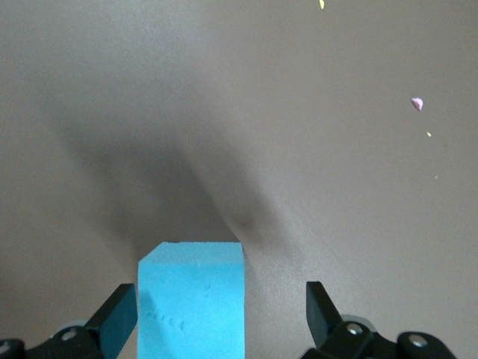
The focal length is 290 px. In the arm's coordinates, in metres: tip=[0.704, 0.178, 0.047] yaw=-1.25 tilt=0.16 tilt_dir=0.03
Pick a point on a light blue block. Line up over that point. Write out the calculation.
Light blue block: pixel (191, 282)
Spot straight below the gripper: (221, 286)
Gap right in the picture ~ -0.016 m
Gap up in the picture ~ 0.006 m
Picture right, in the arm's axes = (cos(yaw), sin(yaw)) = (cos(-1.25), sin(-1.25)) = (0.315, -0.949)
Picture up, in the arm's axes = (-sin(yaw), cos(yaw)) = (0.949, 0.315)
Move = gap right * picture right + gap up * picture up = -0.016 * (0.315, -0.949) + 0.006 * (0.949, 0.315) = (0.001, 0.017) m
New position = tip + move = (0.704, 0.178) + (0.001, 0.017) = (0.705, 0.195) m
Distance to move = sqrt(0.001**2 + 0.017**2) = 0.017 m
Already lined up (within 0.02 m)? 0.017 < 0.02, so yes
